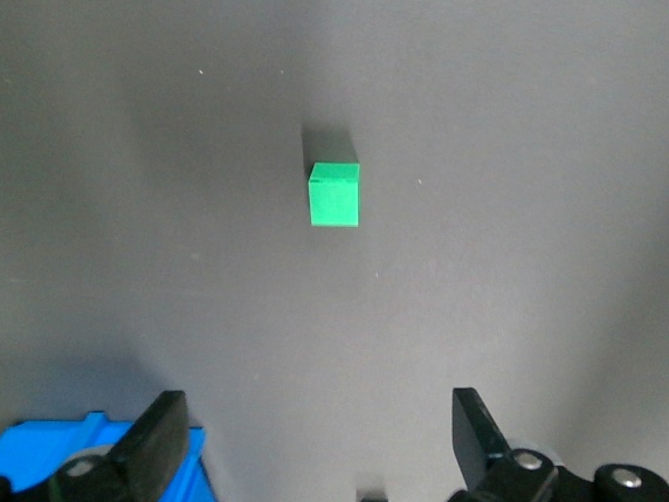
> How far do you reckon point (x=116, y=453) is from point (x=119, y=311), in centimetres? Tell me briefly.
The real-world distance between point (x=116, y=453) and point (x=119, y=311) is approximately 36.8 centimetres.
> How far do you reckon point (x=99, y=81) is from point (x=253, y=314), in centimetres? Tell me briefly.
The real-world distance between point (x=99, y=81) and point (x=253, y=314) is approximately 23.2 centimetres.
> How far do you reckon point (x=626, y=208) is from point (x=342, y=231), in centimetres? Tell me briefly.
The real-world distance between point (x=626, y=208) and point (x=342, y=231) is approximately 22.5 centimetres.
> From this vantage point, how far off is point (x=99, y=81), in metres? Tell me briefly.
Point (x=99, y=81) appears at a camera distance of 0.328 metres.
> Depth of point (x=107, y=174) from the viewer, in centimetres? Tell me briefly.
The z-distance from the camera to point (x=107, y=174) is 37.0 centimetres.
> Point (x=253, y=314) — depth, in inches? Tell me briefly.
From where the picture was taken, point (x=253, y=314) is about 17.3 inches away.
